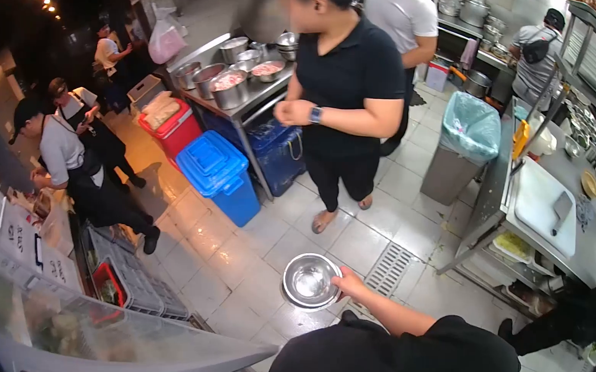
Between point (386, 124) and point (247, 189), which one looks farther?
point (247, 189)

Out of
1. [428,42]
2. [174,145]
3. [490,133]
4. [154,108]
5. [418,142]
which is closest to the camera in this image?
[428,42]

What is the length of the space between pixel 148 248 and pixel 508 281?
2.567 m

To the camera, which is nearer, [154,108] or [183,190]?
[154,108]

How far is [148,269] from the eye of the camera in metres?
1.540

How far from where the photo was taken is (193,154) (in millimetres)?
1280

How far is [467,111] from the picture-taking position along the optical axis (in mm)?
1245

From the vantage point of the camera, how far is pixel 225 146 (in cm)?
129.4

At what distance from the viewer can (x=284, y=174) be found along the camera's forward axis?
5.346 ft

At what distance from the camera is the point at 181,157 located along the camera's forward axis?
1.336 m

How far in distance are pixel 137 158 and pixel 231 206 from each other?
179.3 cm

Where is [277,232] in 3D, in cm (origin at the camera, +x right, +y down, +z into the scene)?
(-14.4, 32.8, 163.8)

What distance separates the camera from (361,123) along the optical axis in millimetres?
650

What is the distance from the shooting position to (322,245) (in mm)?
1542

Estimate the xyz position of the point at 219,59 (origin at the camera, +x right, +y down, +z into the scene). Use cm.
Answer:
(-57.7, -90.8, 144.7)

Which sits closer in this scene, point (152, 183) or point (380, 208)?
point (380, 208)

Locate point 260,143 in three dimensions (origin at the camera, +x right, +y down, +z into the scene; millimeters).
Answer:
(-218, -245, 1327)

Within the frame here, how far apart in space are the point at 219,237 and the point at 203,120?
914 mm

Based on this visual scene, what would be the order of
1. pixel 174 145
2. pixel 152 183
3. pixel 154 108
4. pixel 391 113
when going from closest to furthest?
pixel 391 113
pixel 154 108
pixel 174 145
pixel 152 183

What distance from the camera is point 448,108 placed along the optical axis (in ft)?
3.897

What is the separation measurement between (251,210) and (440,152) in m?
1.315

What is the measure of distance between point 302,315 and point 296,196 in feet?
2.857

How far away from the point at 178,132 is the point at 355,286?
59.05 inches
